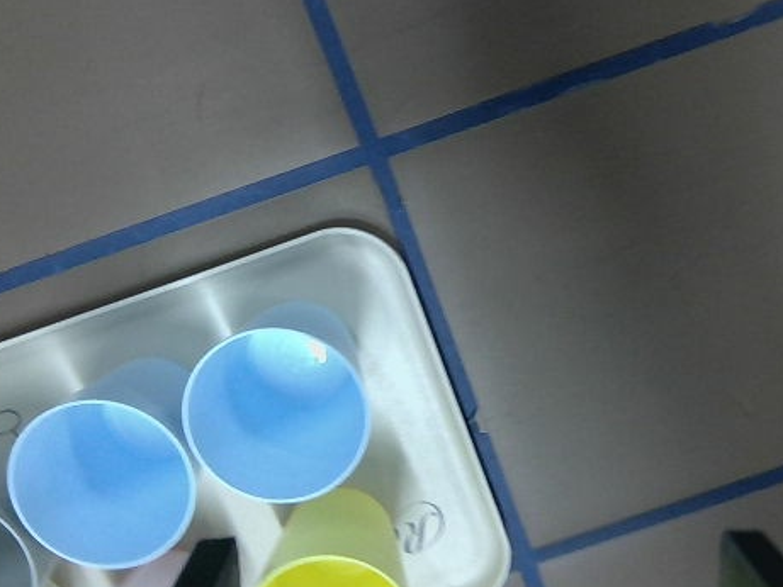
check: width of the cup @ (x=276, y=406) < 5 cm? No
